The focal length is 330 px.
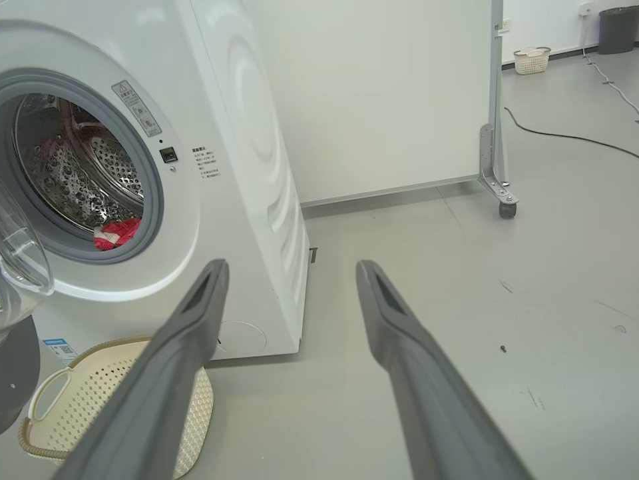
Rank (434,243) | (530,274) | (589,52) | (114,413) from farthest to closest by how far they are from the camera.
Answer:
(589,52), (434,243), (530,274), (114,413)

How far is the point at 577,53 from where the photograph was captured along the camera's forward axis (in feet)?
8.693

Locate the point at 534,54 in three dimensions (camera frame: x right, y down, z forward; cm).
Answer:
(148.6, -128.5, 250.9)

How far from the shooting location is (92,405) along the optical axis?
58.9 centimetres

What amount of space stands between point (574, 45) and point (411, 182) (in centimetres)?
246.9

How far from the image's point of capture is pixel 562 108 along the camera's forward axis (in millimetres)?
1758

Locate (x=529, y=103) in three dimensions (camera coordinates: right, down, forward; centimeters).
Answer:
(111.2, -72.4, 192.4)

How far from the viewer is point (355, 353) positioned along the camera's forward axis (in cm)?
69.5

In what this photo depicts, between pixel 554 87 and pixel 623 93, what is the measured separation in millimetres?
389

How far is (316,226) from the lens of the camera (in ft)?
3.962

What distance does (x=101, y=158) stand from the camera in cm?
73.4

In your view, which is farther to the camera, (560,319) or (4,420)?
(560,319)

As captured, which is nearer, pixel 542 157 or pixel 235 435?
pixel 235 435

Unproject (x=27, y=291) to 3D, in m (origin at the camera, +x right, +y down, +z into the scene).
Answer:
(-0.382, 0.065, 0.381)

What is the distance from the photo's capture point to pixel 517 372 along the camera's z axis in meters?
0.601

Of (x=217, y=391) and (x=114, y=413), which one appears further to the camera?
(x=217, y=391)

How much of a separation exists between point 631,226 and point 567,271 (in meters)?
0.262

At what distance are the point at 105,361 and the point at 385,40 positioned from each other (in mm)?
1036

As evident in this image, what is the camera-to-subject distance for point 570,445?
486 millimetres

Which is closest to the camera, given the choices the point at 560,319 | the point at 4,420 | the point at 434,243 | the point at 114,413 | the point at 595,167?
the point at 114,413

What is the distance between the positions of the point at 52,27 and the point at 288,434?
0.690 m

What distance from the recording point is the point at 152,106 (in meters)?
0.440

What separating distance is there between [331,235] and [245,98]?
24.23 inches
